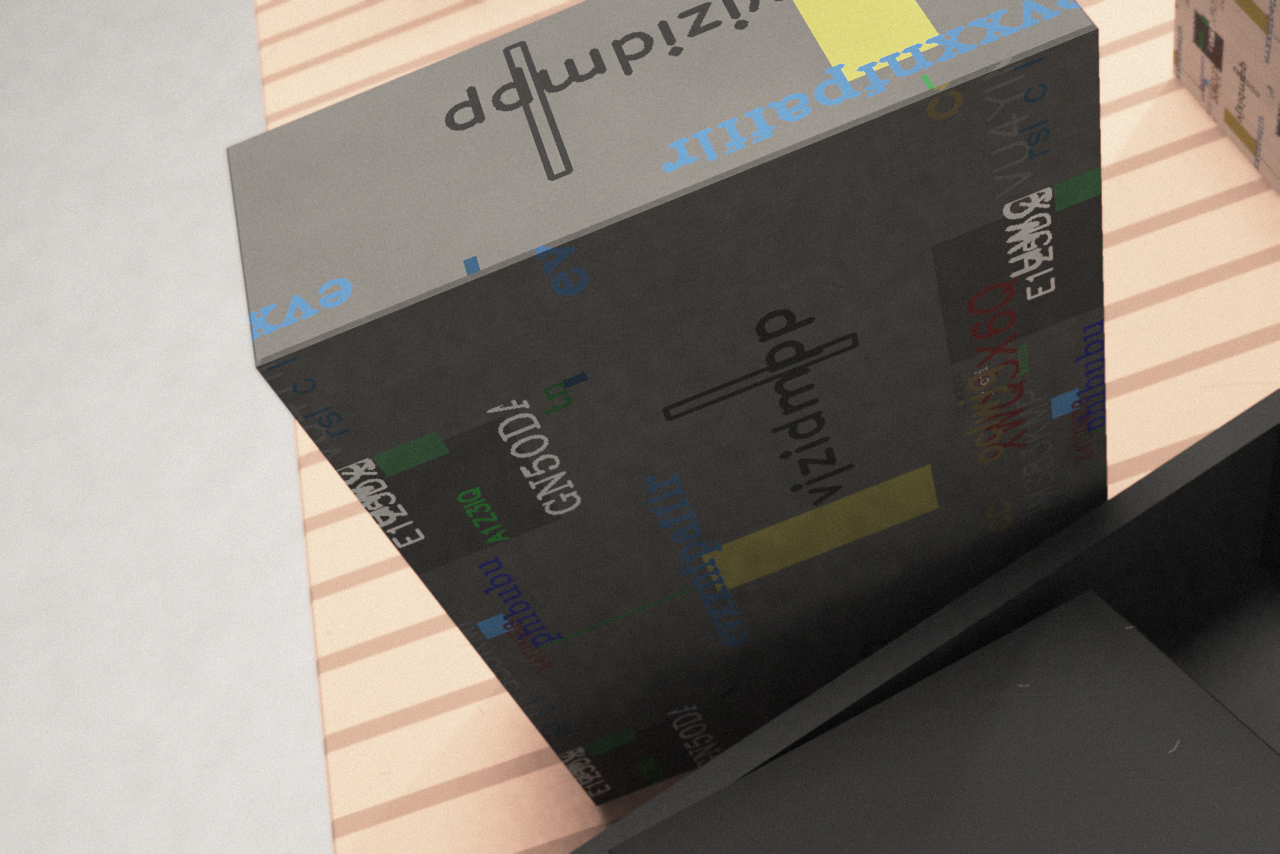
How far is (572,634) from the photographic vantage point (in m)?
0.362

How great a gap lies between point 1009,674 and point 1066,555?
37 millimetres

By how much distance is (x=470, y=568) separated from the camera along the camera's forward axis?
0.330 metres

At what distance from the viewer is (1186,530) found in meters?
0.384

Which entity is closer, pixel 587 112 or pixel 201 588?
pixel 587 112

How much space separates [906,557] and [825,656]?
0.147ft

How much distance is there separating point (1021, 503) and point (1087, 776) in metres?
0.081

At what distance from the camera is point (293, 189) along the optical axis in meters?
0.292

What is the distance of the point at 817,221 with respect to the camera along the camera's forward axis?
277 mm

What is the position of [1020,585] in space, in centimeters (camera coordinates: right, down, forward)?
(9.5, 3.9, 36.1)

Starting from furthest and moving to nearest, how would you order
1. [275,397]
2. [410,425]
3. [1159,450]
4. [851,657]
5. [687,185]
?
[275,397] → [1159,450] → [851,657] → [410,425] → [687,185]

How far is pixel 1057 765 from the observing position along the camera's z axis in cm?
31.9

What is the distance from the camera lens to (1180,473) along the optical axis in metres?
0.367

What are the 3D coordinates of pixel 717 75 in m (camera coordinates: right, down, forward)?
(0.015, -0.067, 0.278)

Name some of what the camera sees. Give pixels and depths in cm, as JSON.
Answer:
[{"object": "box", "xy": [698, 339], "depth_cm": 29.3}]

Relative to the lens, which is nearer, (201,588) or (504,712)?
(504,712)

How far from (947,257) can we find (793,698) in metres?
0.169

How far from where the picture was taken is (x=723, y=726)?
42.1cm
